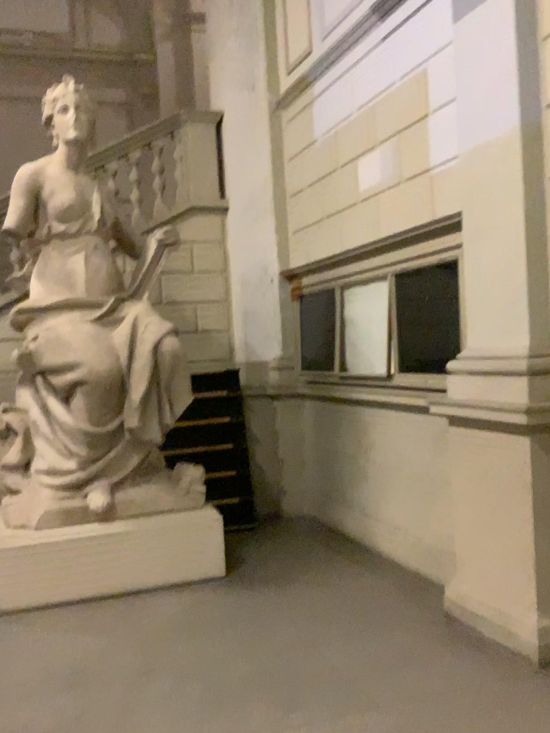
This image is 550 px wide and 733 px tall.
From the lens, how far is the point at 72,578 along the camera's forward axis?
190 inches

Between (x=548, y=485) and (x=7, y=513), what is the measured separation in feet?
11.3

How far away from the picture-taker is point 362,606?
4476 millimetres

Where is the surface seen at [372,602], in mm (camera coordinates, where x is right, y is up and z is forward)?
(603, -1461, 4532)

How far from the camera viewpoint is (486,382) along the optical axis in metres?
3.99

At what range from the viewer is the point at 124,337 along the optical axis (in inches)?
194

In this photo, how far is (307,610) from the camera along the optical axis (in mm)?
4462

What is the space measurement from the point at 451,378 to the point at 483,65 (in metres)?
1.77

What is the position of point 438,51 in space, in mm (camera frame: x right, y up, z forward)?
(1026, 1982, 4672)

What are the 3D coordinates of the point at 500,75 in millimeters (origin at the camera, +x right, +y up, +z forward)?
(1193, 1542, 3940)

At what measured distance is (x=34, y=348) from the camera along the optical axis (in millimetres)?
4925

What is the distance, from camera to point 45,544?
15.7ft

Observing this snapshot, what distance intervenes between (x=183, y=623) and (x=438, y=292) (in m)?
2.63

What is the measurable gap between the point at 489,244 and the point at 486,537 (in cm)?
162

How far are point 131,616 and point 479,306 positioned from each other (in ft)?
9.12

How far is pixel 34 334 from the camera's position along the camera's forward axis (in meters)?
4.93

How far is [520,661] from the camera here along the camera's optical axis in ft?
12.0
